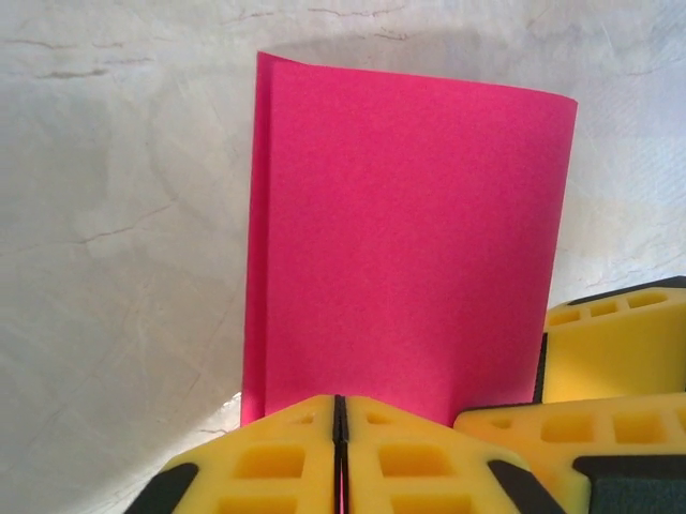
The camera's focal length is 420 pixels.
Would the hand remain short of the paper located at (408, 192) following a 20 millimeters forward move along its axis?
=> yep
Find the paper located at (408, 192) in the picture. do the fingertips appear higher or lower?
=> lower
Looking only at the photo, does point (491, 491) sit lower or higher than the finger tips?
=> lower
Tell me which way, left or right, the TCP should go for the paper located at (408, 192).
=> right
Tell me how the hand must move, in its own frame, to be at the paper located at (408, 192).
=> 17 millimeters right; 42 millimeters up; 31 millimeters forward
